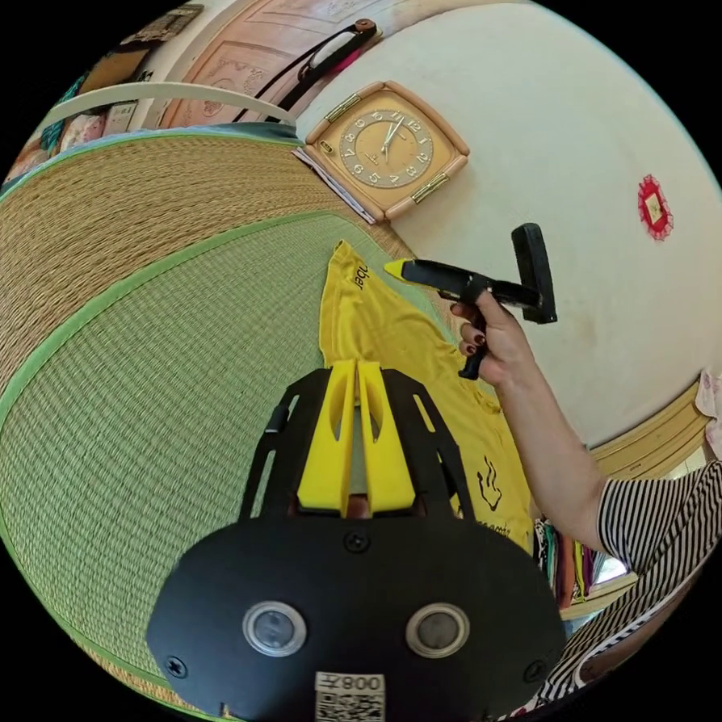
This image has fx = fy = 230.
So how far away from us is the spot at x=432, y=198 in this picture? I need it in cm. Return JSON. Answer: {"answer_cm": 71.1}
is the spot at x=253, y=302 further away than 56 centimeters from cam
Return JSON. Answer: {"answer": false}
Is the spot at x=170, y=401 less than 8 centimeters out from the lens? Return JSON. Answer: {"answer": false}
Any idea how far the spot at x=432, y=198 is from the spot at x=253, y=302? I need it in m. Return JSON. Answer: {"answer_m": 0.821}
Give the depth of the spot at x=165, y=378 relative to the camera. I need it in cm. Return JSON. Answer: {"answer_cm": 14.2}
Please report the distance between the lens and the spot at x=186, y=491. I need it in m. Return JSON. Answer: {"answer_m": 0.118}
